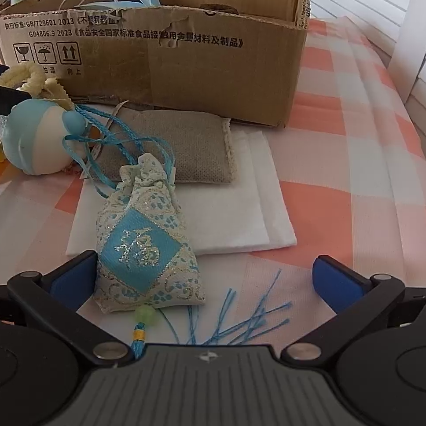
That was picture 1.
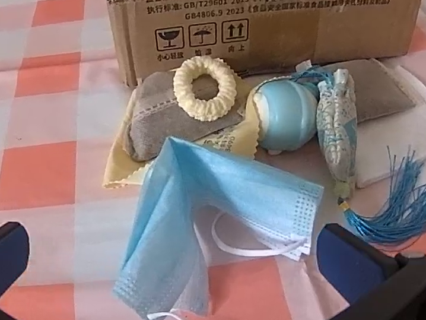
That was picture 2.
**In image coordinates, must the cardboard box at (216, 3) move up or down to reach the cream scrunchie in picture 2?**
Down.

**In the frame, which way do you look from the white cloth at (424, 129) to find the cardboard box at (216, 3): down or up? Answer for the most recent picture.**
Up.

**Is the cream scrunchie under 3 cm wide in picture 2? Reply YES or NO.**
NO.

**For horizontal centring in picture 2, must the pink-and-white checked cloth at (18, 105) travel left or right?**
Right.

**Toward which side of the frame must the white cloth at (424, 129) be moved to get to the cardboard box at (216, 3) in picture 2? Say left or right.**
Left.

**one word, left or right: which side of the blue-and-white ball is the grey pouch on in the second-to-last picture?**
Right.

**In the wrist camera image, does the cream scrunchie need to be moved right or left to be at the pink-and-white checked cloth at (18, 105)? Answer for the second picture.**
Left.

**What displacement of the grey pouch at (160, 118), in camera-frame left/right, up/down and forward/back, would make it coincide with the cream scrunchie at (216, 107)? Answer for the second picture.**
Right 3.6 cm, up 0.7 cm, back 1.0 cm.

